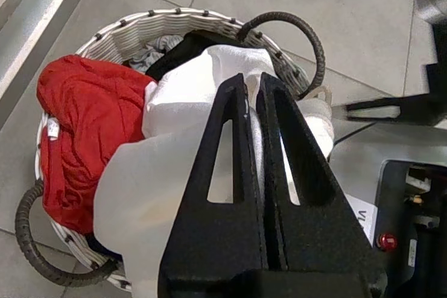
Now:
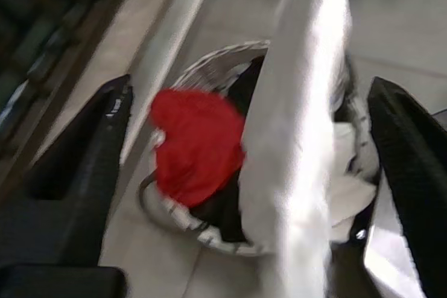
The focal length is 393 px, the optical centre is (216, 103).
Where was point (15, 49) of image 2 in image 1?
out of view
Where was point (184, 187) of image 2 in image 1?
[84, 208]
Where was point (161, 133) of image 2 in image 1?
[54, 122]
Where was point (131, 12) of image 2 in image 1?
out of view
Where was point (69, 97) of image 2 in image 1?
out of view
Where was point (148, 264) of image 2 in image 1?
out of view
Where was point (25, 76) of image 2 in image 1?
out of view
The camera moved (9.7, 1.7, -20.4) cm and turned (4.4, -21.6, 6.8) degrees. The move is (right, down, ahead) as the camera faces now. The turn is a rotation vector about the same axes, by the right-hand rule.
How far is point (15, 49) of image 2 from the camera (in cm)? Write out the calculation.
Same point in image 1: out of view, so can't triangulate
Depth by eye: about 70.9 cm
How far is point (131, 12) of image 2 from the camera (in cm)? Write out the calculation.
Same point in image 1: out of view, so can't triangulate
Depth by eye: about 91.1 cm
